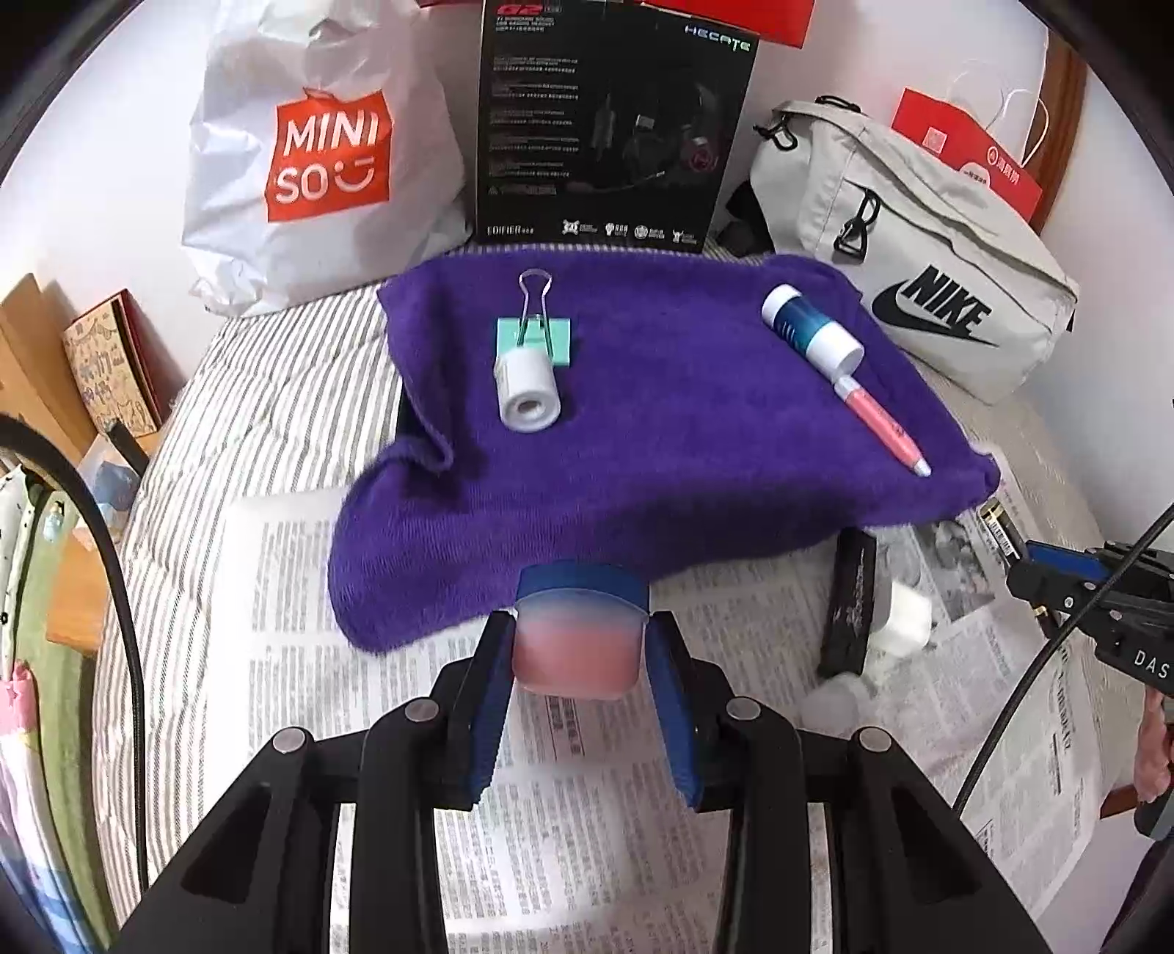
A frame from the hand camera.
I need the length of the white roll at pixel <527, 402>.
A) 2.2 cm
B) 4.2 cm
B)

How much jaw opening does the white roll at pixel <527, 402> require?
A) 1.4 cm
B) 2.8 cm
B)

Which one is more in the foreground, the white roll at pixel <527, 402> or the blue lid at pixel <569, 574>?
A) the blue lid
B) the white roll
A)

